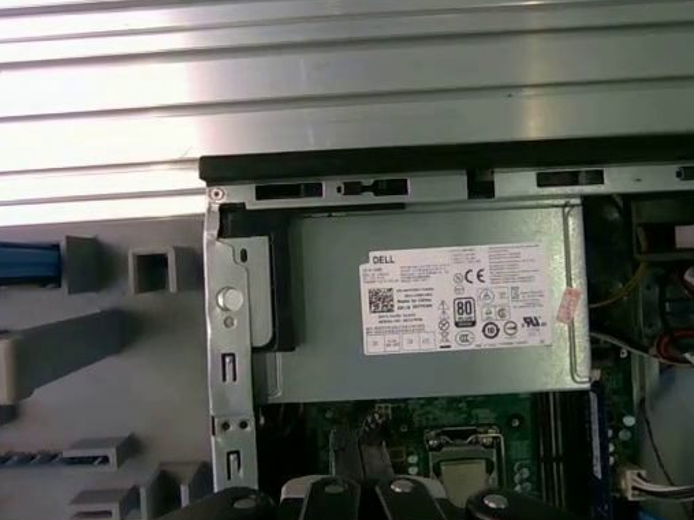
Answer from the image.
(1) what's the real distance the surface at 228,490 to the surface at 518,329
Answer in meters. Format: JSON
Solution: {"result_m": 0.150}
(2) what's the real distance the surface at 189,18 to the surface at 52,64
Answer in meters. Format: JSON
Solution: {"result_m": 0.105}
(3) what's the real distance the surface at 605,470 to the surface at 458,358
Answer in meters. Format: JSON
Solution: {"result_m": 0.184}
